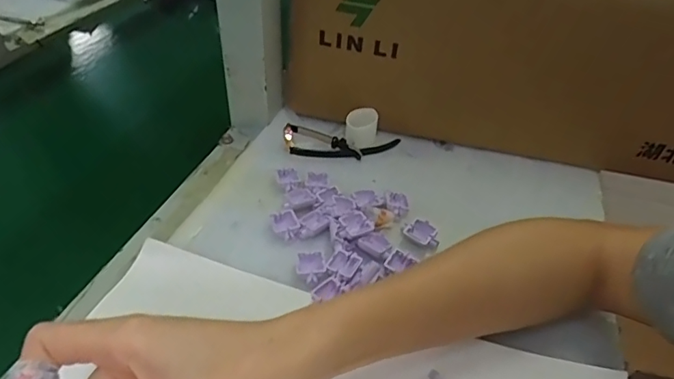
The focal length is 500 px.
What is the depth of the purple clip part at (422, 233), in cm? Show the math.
Edge pixels: (402, 231), (437, 231)
Physical span ≈ 2.6 cm
Span in pixels = 437 - 402 = 35 px
Distance = focal length · physical span / span in pixels = 500 · 2.6 / 35 = 37.1 cm
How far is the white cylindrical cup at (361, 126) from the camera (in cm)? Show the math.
Edge pixels: (361, 107), (361, 149)
Physical span ≈ 3.8 cm
Span in pixels = 149 - 107 = 42 px
Distance = focal length · physical span / span in pixels = 500 · 3.8 / 42 = 45.2 cm
